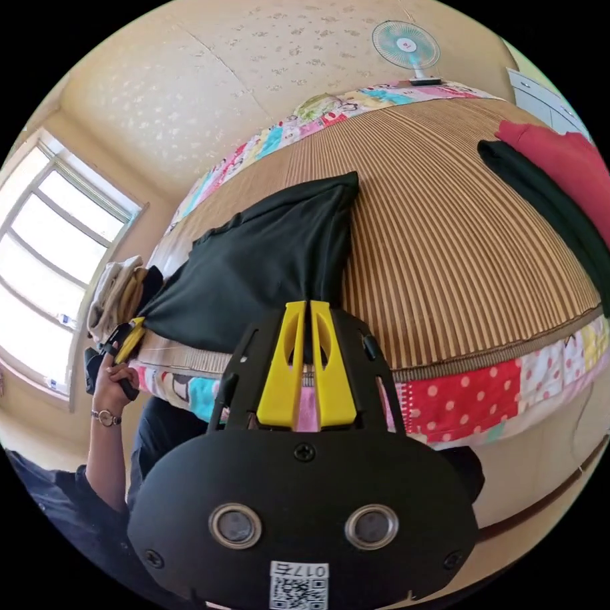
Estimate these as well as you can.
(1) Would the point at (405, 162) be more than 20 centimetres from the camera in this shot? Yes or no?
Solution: yes
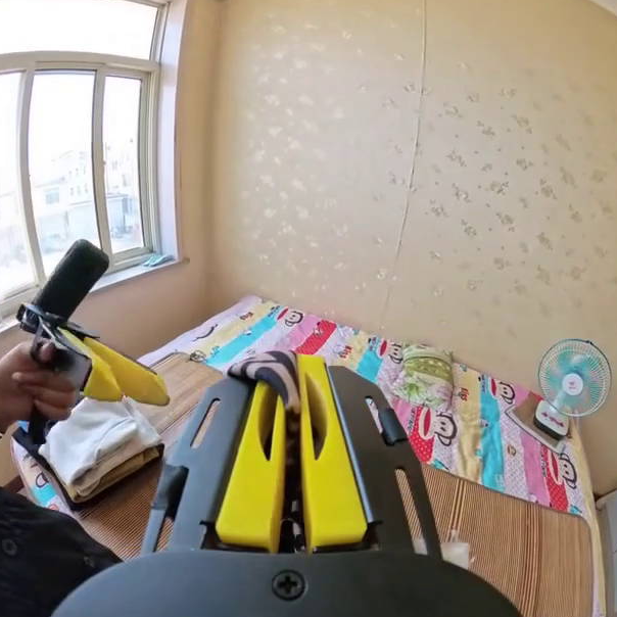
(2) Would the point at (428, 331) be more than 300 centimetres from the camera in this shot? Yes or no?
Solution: no
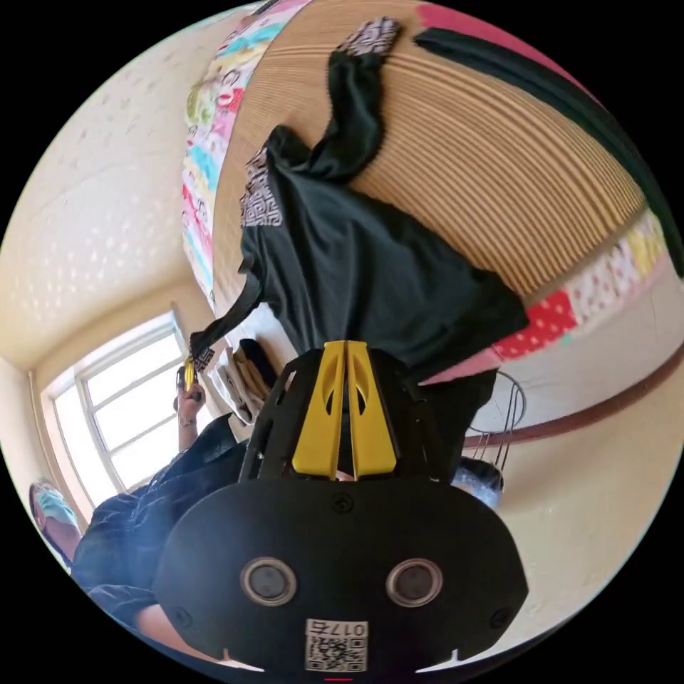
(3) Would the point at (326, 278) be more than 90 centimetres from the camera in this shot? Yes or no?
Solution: no
